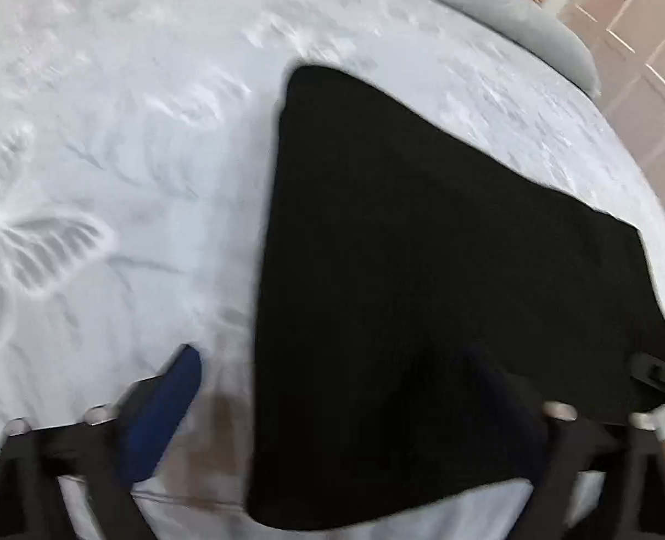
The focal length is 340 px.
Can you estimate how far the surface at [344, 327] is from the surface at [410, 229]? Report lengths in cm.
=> 6.9 centimeters.
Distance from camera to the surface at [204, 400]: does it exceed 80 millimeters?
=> Yep.
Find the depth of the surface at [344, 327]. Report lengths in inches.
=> 5.7 inches.
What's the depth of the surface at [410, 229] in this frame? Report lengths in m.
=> 0.180 meters.
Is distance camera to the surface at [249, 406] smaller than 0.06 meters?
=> Nope.
